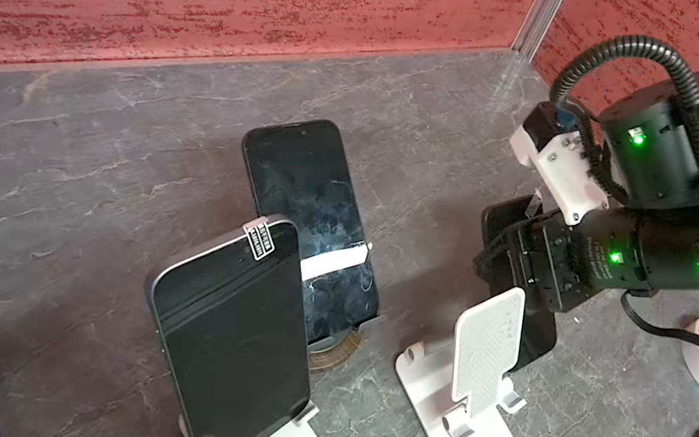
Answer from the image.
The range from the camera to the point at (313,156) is 36cm.
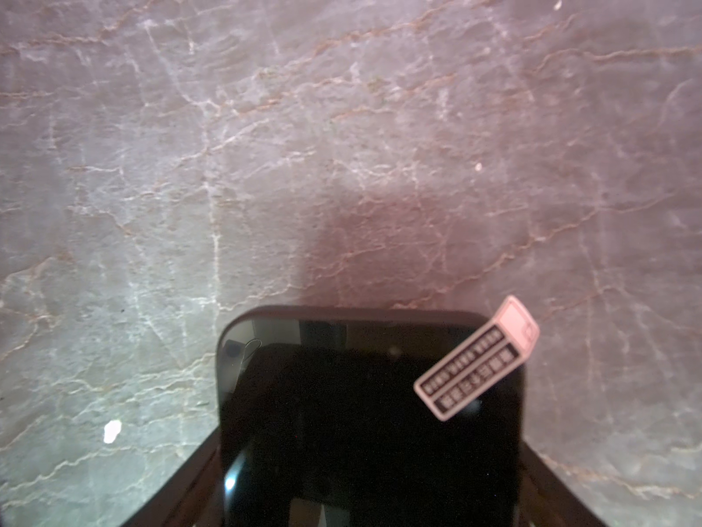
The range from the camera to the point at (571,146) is 10cm.
